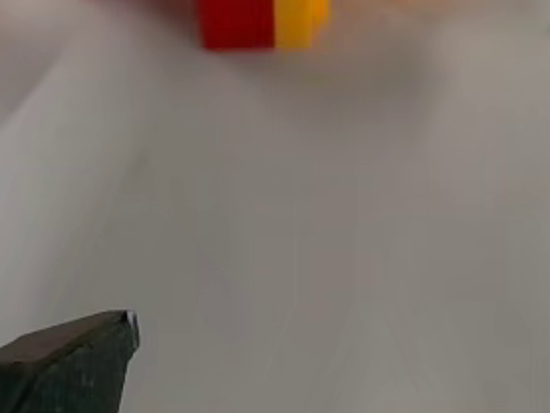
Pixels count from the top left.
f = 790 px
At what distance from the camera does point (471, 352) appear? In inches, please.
It's roughly 6.6 inches from the lens.

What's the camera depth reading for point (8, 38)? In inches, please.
Somewhere near 8.8 inches.

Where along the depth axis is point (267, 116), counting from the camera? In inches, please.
I'd say 8.2 inches.

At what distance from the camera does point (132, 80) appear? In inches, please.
I'd say 8.5 inches.

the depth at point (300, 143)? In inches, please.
Depth: 8.0 inches.

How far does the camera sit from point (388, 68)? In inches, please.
Looks like 8.5 inches.

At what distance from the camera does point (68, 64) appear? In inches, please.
I'd estimate 8.6 inches.

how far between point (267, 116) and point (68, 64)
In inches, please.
Just about 2.2 inches.

